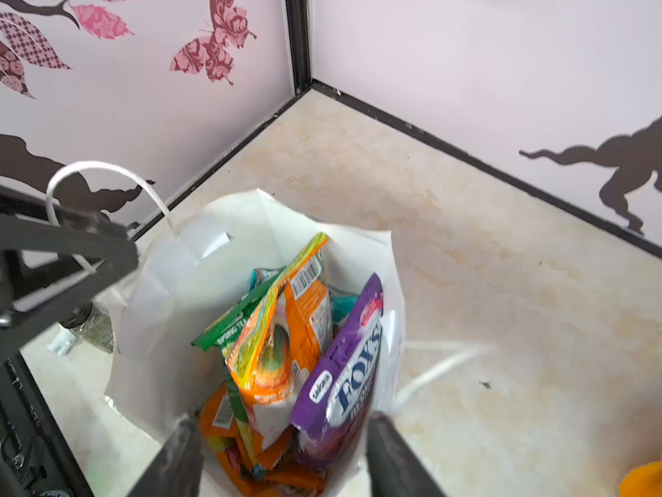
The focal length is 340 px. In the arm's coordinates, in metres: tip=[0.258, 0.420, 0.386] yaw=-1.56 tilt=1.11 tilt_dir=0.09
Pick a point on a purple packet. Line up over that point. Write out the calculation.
Purple packet: at (334, 396)
Where the gripper would land: (318, 482)
Error right in the picture ≈ 0.018 m
Error up in the picture ≈ 0.046 m
Picture right, in the arm's axes = (cos(yaw), sin(yaw)) = (cos(-1.56), sin(-1.56)) = (0.011, -1.000)
Picture up, in the arm's axes = (-sin(yaw), cos(yaw)) = (1.000, 0.011)
Move = error right · picture right + error up · picture up = 0.018 · (0.011, -1.000) + 0.046 · (1.000, 0.011) = (0.046, -0.017) m
Goal = tip + move = (0.258, 0.420) + (0.046, -0.017) = (0.304, 0.403) m
Length of the move = √(0.046² + (-0.017)²) = 0.049 m
Lined up before the move (within 0.02 m)? 0.049 ≥ 0.02, so no
